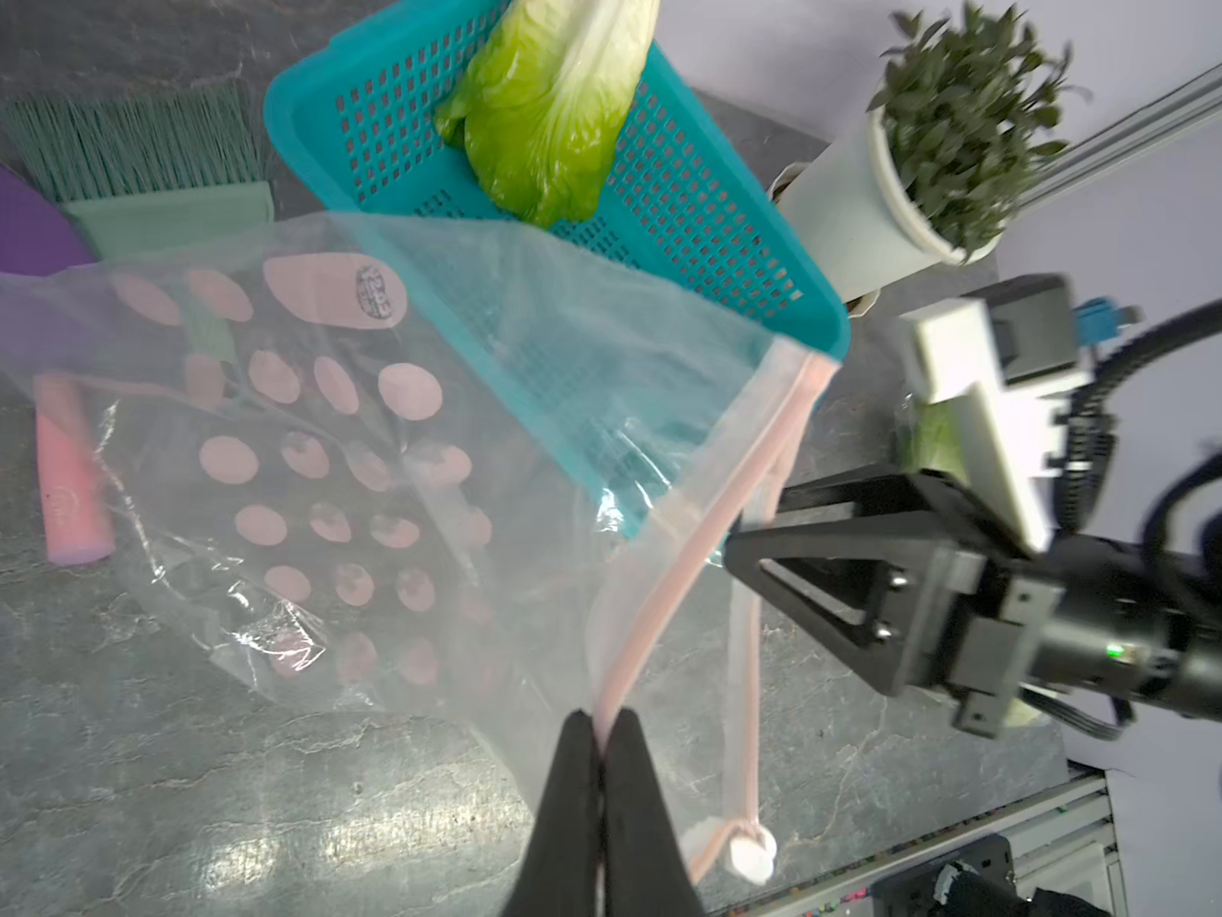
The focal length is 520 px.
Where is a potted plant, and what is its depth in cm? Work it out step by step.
Location: (903, 199)
Opposite edges: (868, 115), (1017, 208)
Size in pixels = sqrt((1017 - 868)^2 + (208 - 115)^2) = 176 px
True size ≈ 13.8 cm
Depth = focal length * true size / size in pixels = 520 * 13.8 / 176 = 40.8 cm
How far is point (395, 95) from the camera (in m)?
0.322
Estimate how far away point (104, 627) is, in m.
0.288
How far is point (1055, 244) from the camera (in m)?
0.689
